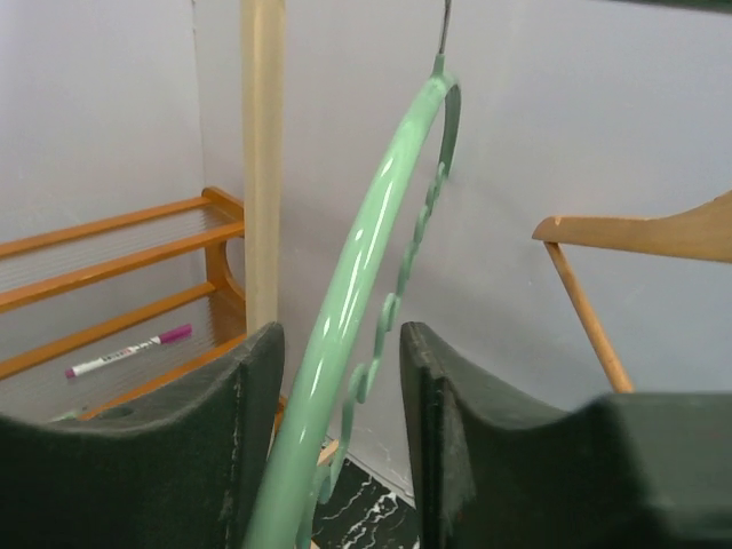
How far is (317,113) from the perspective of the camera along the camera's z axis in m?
0.485

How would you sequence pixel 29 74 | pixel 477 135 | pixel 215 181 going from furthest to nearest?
pixel 215 181, pixel 29 74, pixel 477 135

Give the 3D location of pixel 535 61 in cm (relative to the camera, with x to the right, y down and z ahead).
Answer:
(13.3, -17.1, 35.1)

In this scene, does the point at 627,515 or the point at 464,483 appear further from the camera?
the point at 464,483

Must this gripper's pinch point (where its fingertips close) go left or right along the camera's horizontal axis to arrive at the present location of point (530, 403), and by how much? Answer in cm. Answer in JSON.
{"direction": "right", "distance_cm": 3.7}

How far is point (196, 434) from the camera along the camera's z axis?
7.1 cm

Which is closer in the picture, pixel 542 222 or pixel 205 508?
pixel 205 508

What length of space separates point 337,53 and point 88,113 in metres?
0.278

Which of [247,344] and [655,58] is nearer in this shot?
[247,344]

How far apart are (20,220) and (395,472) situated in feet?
1.754

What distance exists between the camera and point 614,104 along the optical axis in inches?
12.96

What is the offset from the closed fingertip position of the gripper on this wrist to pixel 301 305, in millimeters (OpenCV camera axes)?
(-80, 20, 456)

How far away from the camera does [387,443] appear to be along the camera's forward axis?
60.0 centimetres

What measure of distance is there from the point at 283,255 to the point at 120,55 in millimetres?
286

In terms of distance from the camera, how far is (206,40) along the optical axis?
53.2 cm

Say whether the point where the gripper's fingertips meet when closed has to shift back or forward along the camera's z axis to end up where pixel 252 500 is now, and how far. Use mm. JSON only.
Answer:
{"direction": "back", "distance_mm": 43}

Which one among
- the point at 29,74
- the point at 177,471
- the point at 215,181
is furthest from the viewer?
the point at 215,181

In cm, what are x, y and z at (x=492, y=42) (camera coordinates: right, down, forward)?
(10.3, -19.3, 36.5)

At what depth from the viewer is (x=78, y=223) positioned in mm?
517

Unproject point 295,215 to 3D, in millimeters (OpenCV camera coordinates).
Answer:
(-88, -78, 554)

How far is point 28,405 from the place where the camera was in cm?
44.9

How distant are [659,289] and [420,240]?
21.1 centimetres

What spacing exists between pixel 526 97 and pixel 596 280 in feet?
0.535

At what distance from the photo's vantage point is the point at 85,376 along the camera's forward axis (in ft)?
1.598

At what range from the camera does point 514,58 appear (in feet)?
1.177

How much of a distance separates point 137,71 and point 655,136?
0.518 metres

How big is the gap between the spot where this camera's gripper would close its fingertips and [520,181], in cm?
29.5
